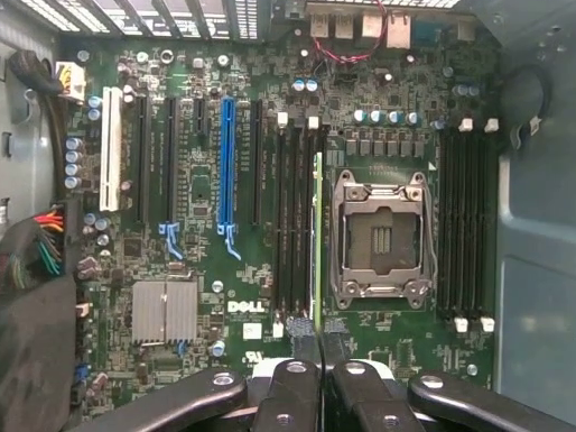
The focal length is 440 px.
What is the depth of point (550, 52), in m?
0.28
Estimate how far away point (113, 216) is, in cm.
31.7
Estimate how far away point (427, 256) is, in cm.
33.2
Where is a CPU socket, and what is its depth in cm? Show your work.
Location: (382, 257)
Endpoints: (382, 184), (382, 297)
Size in the image = 297 − 184 = 113 px
Real size ≈ 8.4 cm
Depth = focal length × real size ÷ size in the image = 440 × 8.4 ÷ 113 = 32.7 cm
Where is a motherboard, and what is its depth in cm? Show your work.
Location: (270, 157)
Endpoints: (83, 228), (438, 214)
Size in the image = √((438 − 83)² + (228 − 214)²) = 355 px
Real size ≈ 25.8 cm
Depth = focal length × real size ÷ size in the image = 440 × 25.8 ÷ 355 = 32.0 cm
